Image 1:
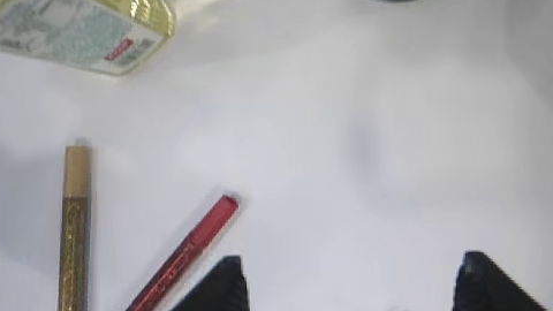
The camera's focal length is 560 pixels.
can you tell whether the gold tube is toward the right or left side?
left
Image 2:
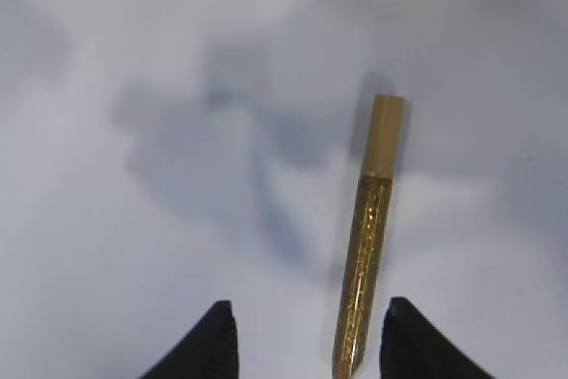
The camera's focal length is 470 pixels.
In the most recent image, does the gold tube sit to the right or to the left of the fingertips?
right
